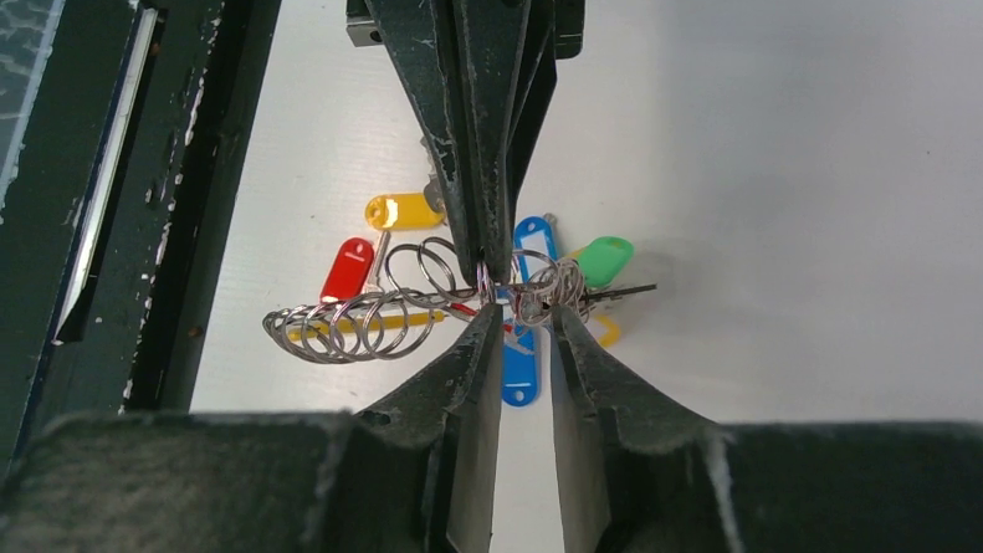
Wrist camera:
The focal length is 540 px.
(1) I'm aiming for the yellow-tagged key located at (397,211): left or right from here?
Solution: left
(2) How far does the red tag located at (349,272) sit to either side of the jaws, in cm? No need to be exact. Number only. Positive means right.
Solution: -11
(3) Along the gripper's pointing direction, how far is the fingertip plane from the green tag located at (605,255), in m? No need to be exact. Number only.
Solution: 0.10
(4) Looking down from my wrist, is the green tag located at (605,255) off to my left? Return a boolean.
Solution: False
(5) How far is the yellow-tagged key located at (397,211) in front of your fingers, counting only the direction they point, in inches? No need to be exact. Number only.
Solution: 6
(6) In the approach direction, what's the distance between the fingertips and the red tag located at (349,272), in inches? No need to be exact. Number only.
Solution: 4
